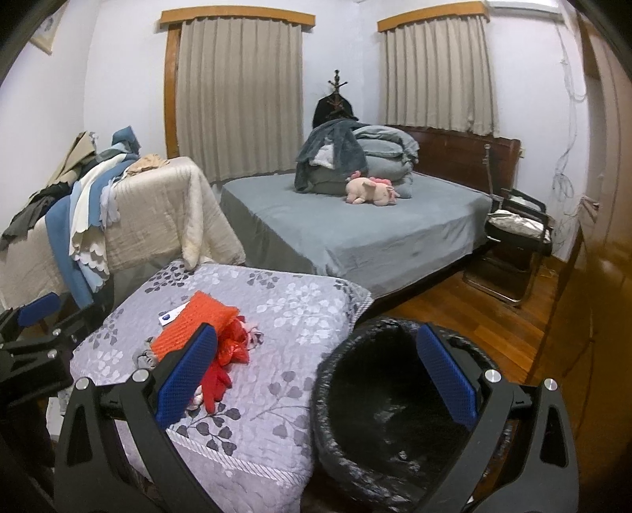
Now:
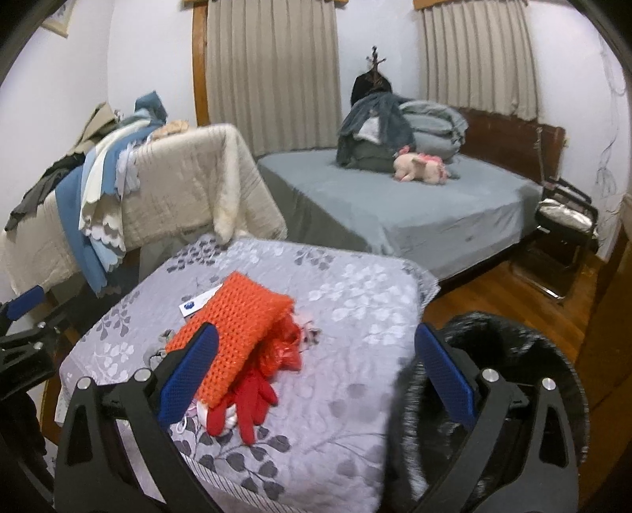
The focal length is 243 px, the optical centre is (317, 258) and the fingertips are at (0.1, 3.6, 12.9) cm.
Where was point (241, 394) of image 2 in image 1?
[205, 379]
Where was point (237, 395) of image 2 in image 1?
[202, 379]
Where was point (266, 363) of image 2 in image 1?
[222, 356]
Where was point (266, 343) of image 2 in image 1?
[221, 342]
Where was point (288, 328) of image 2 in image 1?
[238, 331]
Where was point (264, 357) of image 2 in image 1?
[221, 352]
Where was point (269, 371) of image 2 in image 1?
[225, 362]
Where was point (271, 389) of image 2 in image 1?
[227, 376]
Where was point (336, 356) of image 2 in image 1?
[275, 353]
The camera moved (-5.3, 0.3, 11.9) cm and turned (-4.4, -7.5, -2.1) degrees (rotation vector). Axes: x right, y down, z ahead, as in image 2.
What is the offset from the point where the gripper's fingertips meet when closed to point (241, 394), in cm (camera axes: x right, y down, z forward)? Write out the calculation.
Match in image 1: (205, 379)
Lens distortion: too large to triangulate
Depth: about 23.2 cm
Right of the camera: about -8.6 cm
Down from the camera: about 15.3 cm
From the fingertips = (right, down, depth) - fingertips = (-8.6, 15.3, 23.2) - (0.1, 3.6, 12.9) = (-8.7, 11.7, 10.3) cm
Would the fingertips close on that exact spot? no
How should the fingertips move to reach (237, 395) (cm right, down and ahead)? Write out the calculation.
Match in image 1: (202, 379)
Lens distortion: too large to triangulate
Depth: about 23.0 cm
Right of the camera: about -8.9 cm
Down from the camera: about 15.3 cm
From the fingertips = (right, down, depth) - fingertips = (-8.9, 15.3, 23.0) - (0.1, 3.6, 12.9) = (-9.0, 11.7, 10.1) cm
Would the fingertips close on that exact spot? no
